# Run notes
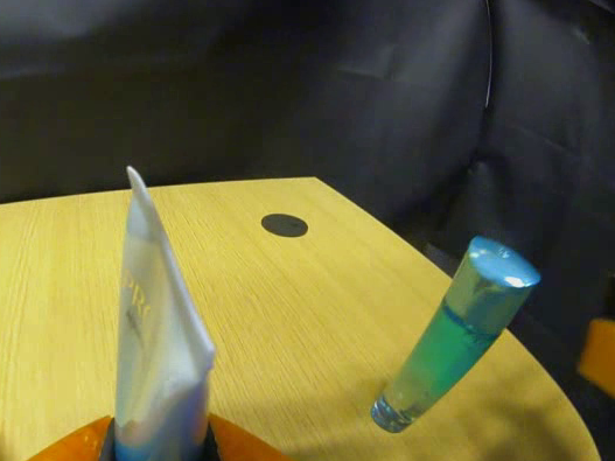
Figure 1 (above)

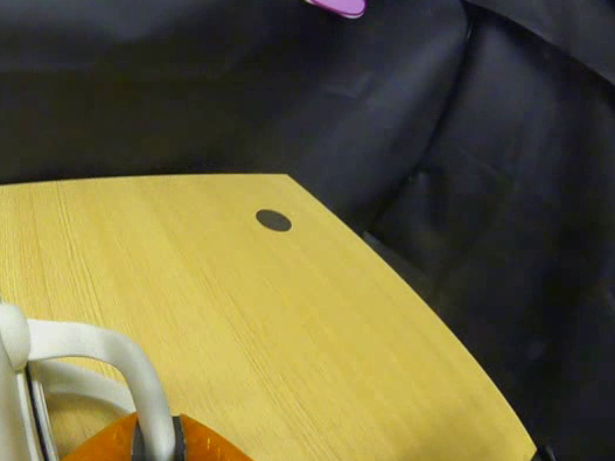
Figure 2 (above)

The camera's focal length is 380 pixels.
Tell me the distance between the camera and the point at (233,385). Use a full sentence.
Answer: Along the camera's viewing axis, the point at (233,385) is 28.8 centimetres out.
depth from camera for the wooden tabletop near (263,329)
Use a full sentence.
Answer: The camera is separated from the wooden tabletop near (263,329) by 36.1 centimetres.
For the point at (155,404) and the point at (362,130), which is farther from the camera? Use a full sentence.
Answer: Between the point at (362,130) and the point at (155,404), the one that lies farther from the camera is the point at (362,130).
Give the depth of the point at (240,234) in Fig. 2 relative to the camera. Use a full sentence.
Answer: From where the picture was taken, the point at (240,234) in Fig. 2 is about 48.9 centimetres away.
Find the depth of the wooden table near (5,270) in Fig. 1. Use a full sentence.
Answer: The image puts the wooden table near (5,270) in Fig. 1 at a depth of 25.1 centimetres.
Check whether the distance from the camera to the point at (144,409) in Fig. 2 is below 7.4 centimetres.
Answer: Nope
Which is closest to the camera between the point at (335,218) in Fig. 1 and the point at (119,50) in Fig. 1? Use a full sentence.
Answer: Of the point at (119,50) in Fig. 1 and the point at (335,218) in Fig. 1, the one nearer the lens is the point at (119,50) in Fig. 1.
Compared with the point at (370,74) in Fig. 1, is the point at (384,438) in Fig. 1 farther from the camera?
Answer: Nope
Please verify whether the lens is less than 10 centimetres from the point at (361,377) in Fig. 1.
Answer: Nope
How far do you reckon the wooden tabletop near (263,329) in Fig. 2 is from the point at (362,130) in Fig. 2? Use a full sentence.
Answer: distance from the wooden tabletop near (263,329) in Fig. 2 to the point at (362,130) in Fig. 2 is roughly 51.7 centimetres
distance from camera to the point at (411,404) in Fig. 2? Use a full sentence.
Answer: From where the picture was taken, the point at (411,404) in Fig. 2 is about 36.4 centimetres away.
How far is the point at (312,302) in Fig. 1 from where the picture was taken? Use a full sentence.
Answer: The point at (312,302) in Fig. 1 is at a depth of 31.4 centimetres.
